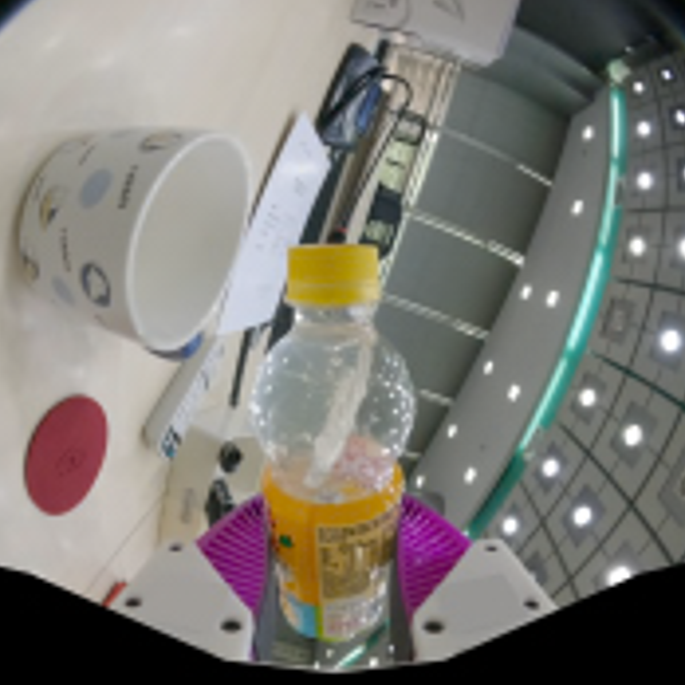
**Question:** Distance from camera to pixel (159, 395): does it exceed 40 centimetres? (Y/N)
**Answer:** N

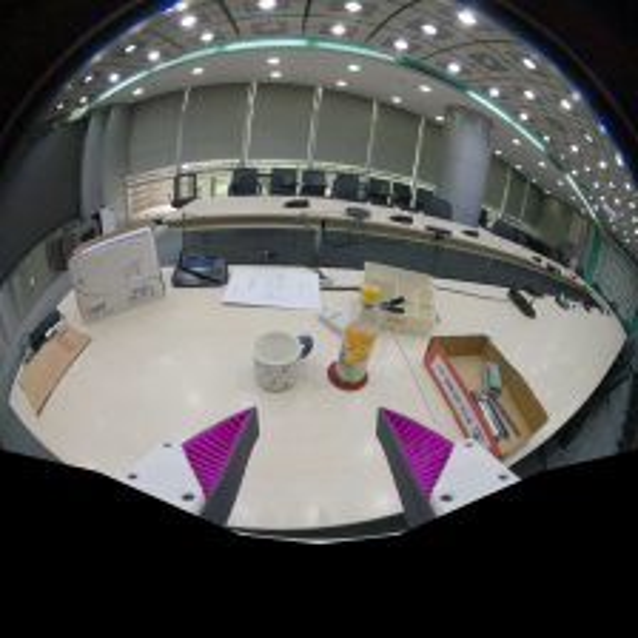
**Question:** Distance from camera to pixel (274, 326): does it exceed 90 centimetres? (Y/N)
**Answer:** N

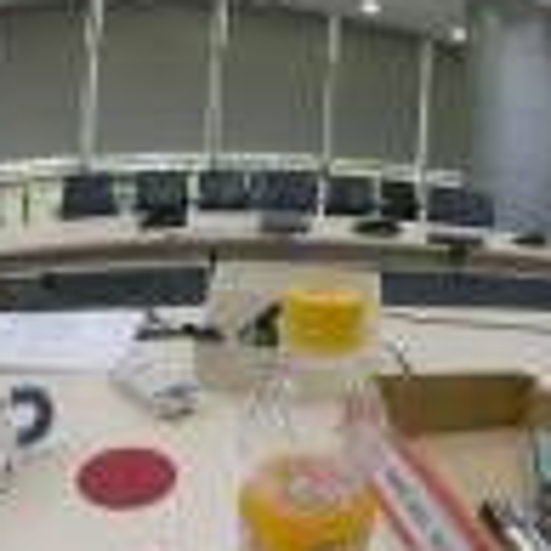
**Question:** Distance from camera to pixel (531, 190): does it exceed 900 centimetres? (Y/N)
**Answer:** N

